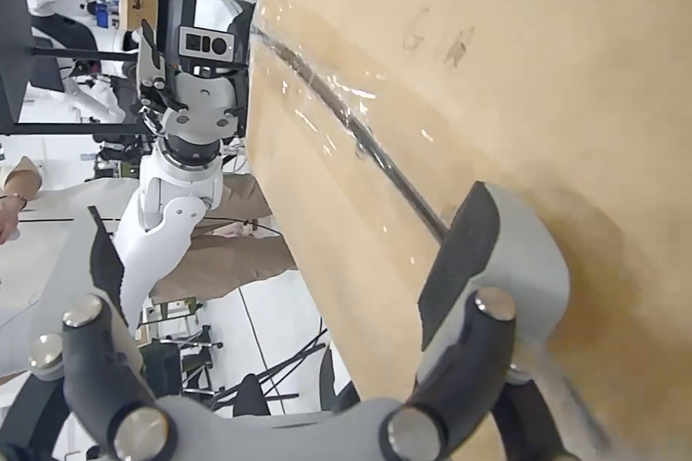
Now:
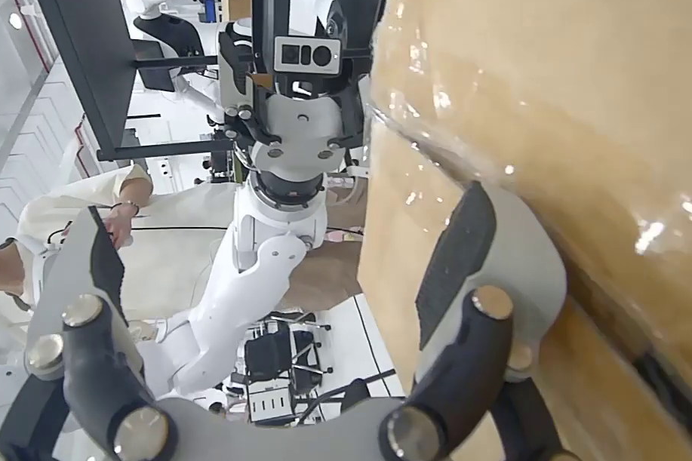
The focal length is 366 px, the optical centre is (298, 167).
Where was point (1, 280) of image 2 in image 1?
out of view
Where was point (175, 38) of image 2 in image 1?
[69, 39]
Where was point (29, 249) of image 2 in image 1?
out of view
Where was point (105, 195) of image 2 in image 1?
out of view
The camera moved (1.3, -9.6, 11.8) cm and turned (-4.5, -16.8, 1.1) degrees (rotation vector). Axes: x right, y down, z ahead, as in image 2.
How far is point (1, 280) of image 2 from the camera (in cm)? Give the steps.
Match in image 1: out of view, so can't triangulate
Estimated depth ≈ 86.3 cm
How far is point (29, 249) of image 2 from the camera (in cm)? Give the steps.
Match in image 1: out of view, so can't triangulate
Estimated depth ≈ 83.8 cm
